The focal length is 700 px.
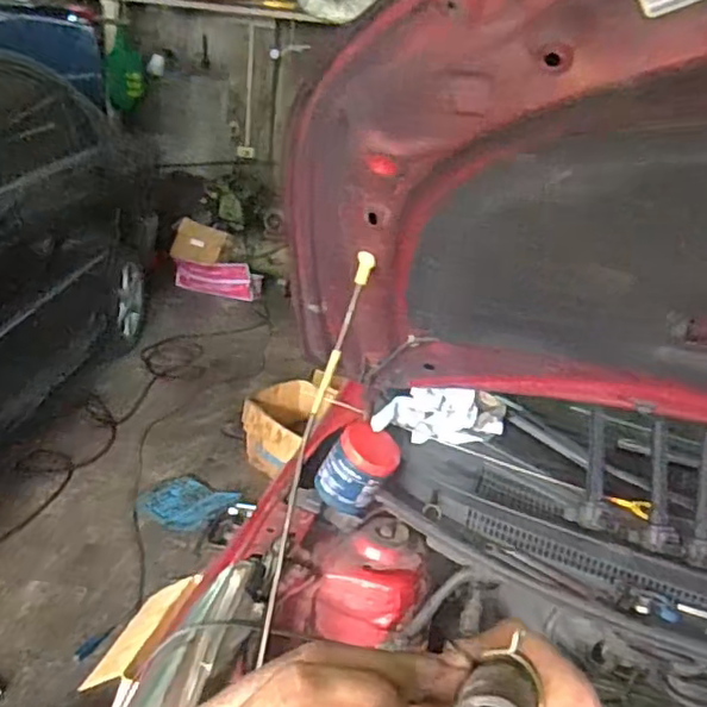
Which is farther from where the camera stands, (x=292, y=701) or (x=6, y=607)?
(x=6, y=607)

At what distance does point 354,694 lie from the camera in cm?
19.4

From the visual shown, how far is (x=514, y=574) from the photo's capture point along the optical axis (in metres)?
0.99

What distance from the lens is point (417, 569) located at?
1.07 metres

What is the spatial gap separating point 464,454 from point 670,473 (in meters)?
0.31

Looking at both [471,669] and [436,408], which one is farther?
[436,408]

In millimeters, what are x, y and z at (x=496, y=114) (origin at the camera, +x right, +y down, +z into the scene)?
(116, -192, 561)

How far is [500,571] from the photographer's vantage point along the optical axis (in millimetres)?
1002

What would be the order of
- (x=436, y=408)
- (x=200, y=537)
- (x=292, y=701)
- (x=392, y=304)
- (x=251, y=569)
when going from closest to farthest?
(x=292, y=701)
(x=392, y=304)
(x=251, y=569)
(x=436, y=408)
(x=200, y=537)

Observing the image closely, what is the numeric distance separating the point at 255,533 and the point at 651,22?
83.1cm

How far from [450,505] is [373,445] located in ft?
0.47

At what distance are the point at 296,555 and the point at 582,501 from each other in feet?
1.41

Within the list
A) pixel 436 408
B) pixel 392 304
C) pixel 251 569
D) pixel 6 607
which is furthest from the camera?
pixel 6 607

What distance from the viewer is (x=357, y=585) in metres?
1.03

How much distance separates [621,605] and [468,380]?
36.0cm

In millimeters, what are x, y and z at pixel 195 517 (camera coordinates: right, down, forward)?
(-612, 635, 2701)

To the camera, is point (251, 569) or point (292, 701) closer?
point (292, 701)

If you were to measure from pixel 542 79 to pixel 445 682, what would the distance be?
0.45 m

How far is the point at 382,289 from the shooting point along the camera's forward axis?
2.769 ft

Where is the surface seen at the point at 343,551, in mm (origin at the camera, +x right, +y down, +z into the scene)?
(-16, 304, 1069)

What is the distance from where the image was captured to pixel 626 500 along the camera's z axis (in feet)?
3.27

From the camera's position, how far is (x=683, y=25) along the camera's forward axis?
45.7 cm

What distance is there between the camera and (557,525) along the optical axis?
0.98m
